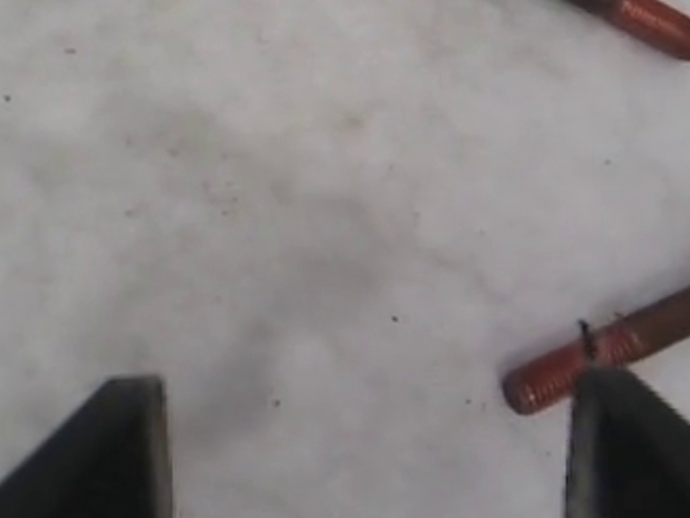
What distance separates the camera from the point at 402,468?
0.21 m

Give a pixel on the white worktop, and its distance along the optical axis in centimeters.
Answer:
(1, 121), 18.7 centimeters

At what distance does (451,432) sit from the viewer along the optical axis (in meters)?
0.21

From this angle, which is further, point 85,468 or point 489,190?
point 489,190

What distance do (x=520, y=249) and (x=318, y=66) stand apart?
59 millimetres

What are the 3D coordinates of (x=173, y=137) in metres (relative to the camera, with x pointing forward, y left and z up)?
(0.199, 0.033, 0.023)

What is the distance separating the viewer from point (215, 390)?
19.5 cm

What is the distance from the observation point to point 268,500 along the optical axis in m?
0.20

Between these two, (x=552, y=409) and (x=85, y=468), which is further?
(x=552, y=409)

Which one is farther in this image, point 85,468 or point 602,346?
point 602,346

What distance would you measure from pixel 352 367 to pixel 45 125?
0.243 feet

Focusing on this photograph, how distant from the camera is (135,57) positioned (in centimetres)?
19.8

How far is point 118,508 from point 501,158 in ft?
0.47

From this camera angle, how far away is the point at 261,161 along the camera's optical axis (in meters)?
0.20

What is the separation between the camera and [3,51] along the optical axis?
7.45 inches

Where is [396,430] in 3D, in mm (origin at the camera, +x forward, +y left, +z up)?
(207, -10, -33)

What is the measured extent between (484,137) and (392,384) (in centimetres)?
5.8

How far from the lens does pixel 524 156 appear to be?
228mm
